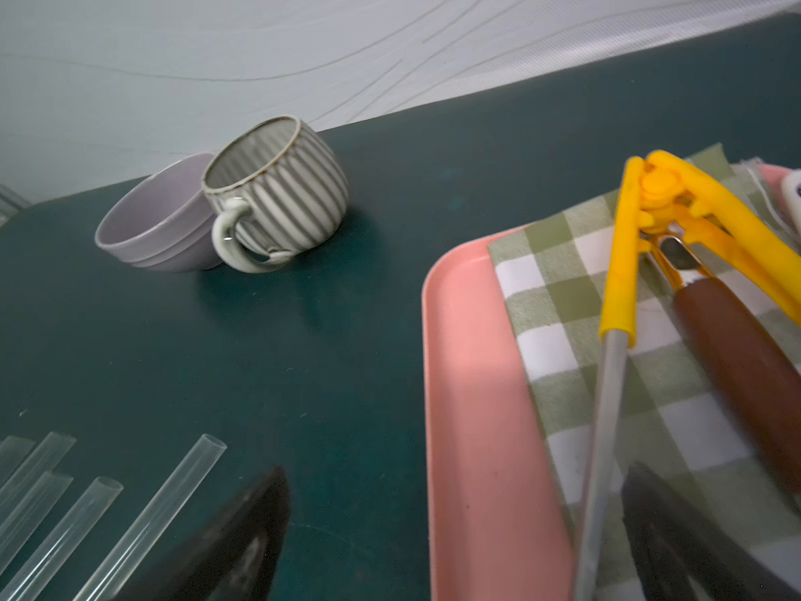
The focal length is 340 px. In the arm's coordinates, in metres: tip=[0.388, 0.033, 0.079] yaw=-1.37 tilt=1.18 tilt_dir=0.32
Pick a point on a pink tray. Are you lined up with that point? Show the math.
Pink tray: at (500, 552)
Spot straight below the gripper: (494, 524)
Gap right in the picture ~ 0.001 m
Gap up in the picture ~ -0.008 m
Picture right, in the arm's axes = (cos(yaw), sin(yaw)) = (cos(-1.37), sin(-1.37)) = (0.199, -0.980)
Picture up, in the arm's axes = (-sin(yaw), cos(yaw)) = (0.980, 0.199)
Move = gap right * picture right + gap up * picture up = 0.001 * (0.199, -0.980) + (-0.008) * (0.980, 0.199) = (-0.008, -0.003) m
Target = tip + move = (0.388, 0.033) + (-0.008, -0.003) = (0.380, 0.030) m
Distance to move = sqrt((-0.008)**2 + (-0.003)**2) = 0.009 m
Lined up (within 0.02 m)? 0.009 < 0.02, so yes
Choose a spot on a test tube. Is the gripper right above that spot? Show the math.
Test tube: at (153, 520)
Spot straight below the gripper: (494, 524)
Gap right in the picture ~ -0.200 m
Gap up in the picture ~ 0.007 m
Picture right, in the arm's axes = (cos(yaw), sin(yaw)) = (cos(-1.37), sin(-1.37)) = (0.199, -0.980)
Picture up, in the arm's axes = (-sin(yaw), cos(yaw)) = (0.980, 0.199)
Move = gap right * picture right + gap up * picture up = -0.200 * (0.199, -0.980) + 0.007 * (0.980, 0.199) = (-0.033, 0.197) m
Target = tip + move = (0.388, 0.033) + (-0.033, 0.197) = (0.355, 0.230) m
Distance to move = sqrt((-0.033)**2 + 0.197**2) = 0.200 m
Lined up (within 0.02 m)? 0.200 >= 0.02, so no
